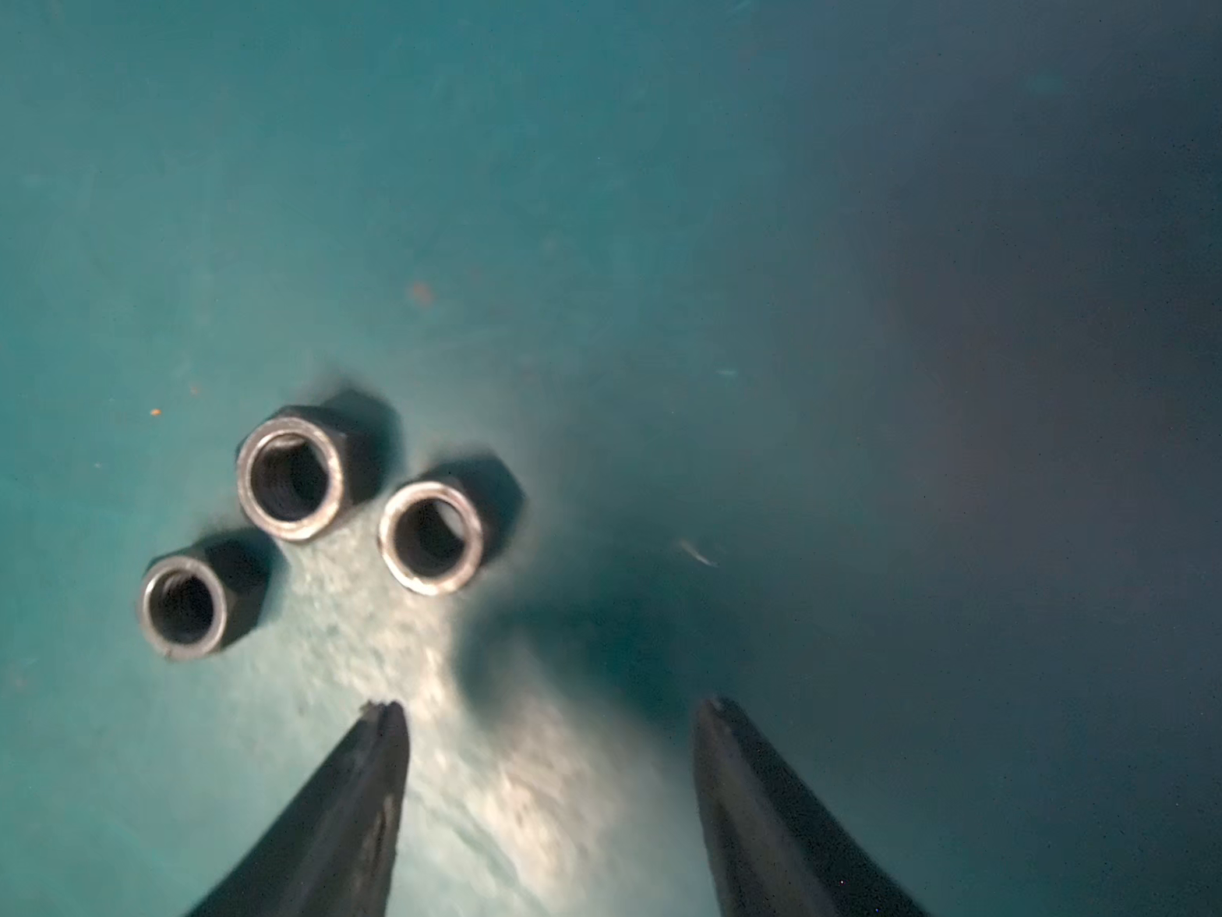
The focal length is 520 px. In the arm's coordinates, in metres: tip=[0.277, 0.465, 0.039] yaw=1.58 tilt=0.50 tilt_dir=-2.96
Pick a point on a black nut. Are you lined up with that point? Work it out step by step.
Black nut: pixel (203, 586)
Going straight down, the gripper lands at: (565, 720)
Gap right in the image: about -0.079 m
Gap up in the image: about 0.025 m
Image right, in the arm's axes = (cos(yaw), sin(yaw)) = (cos(1.58), sin(1.58)) = (-0.009, 1.000)
Image up, in the arm's axes = (-sin(yaw), cos(yaw)) = (-1.000, -0.009)
Move = gap right * image right + gap up * image up = -0.079 * (-0.009, 1.000) + 0.025 * (-1.000, -0.009) = (-0.024, -0.079) m
Goal = tip + move = (0.277, 0.465) + (-0.024, -0.079) = (0.253, 0.386) m
Length of the move = sqrt((-0.024)^2 + (-0.079)^2) = 0.083 m
Lined up (within 0.02 m)? 0.083 >= 0.02, so no
